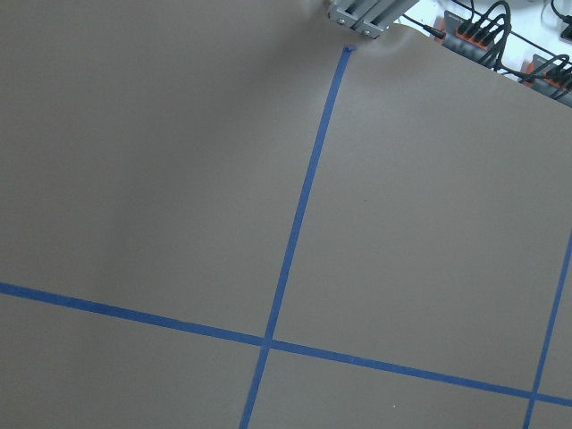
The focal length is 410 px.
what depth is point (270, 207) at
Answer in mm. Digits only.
460

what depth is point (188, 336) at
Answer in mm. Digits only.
438

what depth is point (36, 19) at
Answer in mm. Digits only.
393

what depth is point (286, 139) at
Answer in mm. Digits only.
463

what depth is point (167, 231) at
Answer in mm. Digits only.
430

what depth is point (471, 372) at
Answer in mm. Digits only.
539

